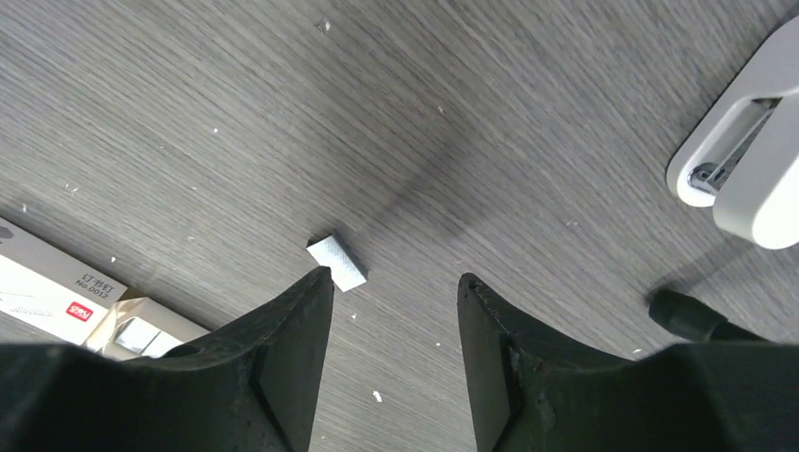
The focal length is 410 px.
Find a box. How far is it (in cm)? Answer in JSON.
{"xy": [59, 296], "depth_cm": 15.8}
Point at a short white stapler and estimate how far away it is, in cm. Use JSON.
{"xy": [733, 167], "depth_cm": 13.7}
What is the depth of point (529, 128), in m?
0.144
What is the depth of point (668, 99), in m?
0.140
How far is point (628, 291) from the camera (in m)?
0.187
